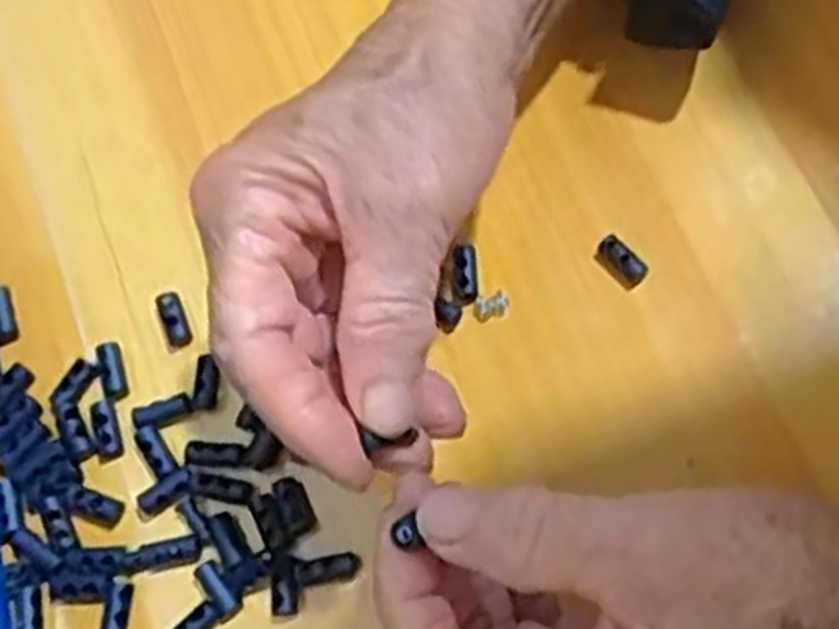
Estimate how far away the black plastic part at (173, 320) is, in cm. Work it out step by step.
Edge pixels: (164, 292), (183, 347)
Real size ≈ 2.0 cm
Apparent size = √((183 − 164)² + (347 − 292)²) = 58 px
Focal length ≈ 1050 px
Depth = focal length × real size ÷ apparent size = 1050 × 2.0 ÷ 58 = 36.2 cm
